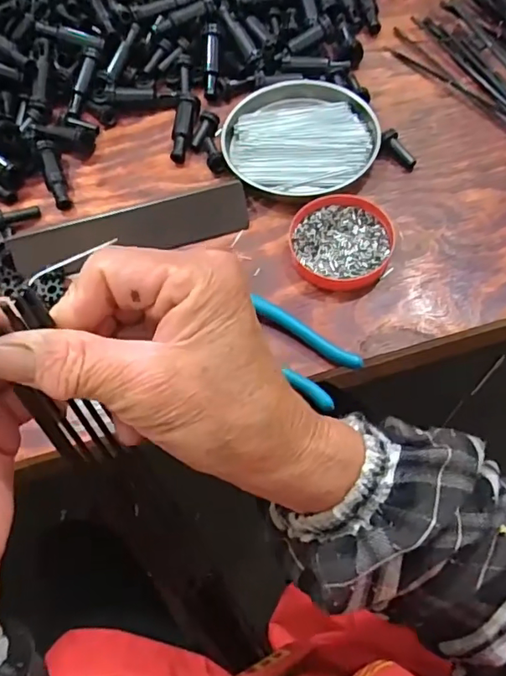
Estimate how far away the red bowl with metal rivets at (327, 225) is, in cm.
42.5
